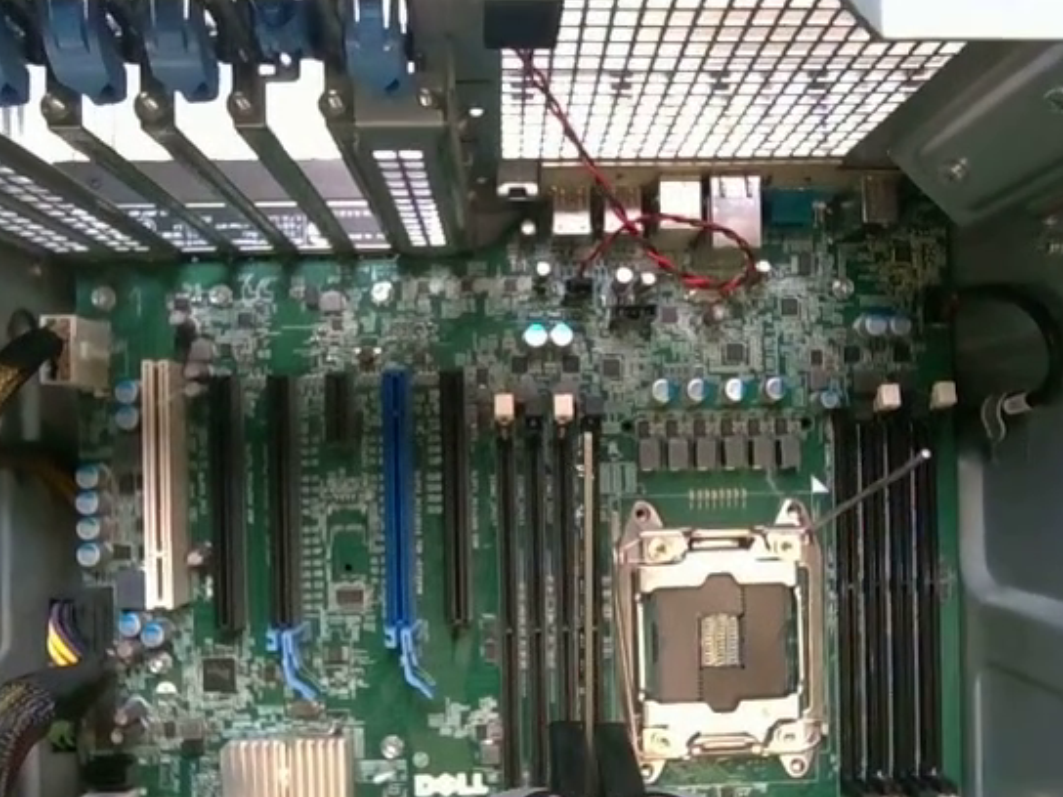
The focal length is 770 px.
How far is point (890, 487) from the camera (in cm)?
28.2
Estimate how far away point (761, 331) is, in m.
0.28
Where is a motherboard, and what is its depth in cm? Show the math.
Pixel: (413, 514)
Edges: (82, 571), (954, 520)
Apparent size = sqrt((954 - 82)**2 + (571 - 520)**2) = 873 px
True size ~ 32.1 cm
Depth = focal length * true size / apparent size = 770 * 32.1 / 873 = 28.3 cm
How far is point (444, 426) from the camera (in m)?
0.28
